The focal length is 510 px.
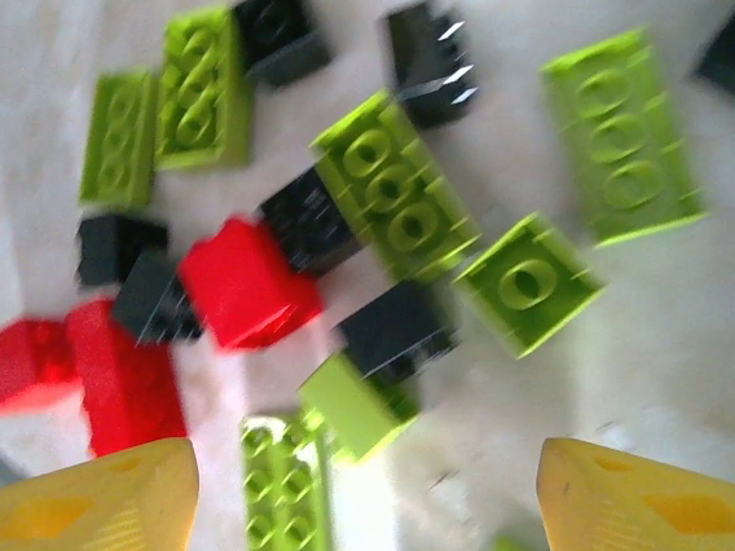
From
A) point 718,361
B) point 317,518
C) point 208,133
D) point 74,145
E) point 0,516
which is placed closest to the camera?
point 0,516

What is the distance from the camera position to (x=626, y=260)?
0.166 meters

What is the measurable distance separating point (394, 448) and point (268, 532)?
0.184ft

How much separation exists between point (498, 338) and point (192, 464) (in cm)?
11.6

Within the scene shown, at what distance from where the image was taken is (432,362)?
0.183 m

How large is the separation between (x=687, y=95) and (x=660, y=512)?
0.148 m

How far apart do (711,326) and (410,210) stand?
0.329 ft

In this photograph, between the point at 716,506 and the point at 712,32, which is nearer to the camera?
the point at 716,506

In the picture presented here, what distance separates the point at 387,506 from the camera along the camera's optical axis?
18.3 centimetres

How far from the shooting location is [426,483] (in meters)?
0.180

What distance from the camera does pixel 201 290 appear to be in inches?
7.17

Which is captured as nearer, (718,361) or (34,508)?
(34,508)

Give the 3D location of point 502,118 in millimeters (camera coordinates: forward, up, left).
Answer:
(185, 57, -49)

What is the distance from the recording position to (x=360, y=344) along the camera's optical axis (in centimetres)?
16.0

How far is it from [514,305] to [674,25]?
0.364 feet

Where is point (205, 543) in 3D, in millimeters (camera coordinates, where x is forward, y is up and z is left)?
(206, -109, 66)

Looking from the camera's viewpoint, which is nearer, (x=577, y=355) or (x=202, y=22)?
(x=577, y=355)

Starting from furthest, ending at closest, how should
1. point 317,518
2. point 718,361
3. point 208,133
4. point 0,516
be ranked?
point 208,133
point 317,518
point 718,361
point 0,516

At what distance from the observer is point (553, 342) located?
17.1 cm

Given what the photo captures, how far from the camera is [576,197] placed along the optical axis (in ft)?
0.568

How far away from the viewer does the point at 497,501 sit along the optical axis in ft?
0.562

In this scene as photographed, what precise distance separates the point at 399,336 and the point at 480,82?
0.102m

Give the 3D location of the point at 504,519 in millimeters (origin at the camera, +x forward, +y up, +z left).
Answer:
(170, -82, -46)
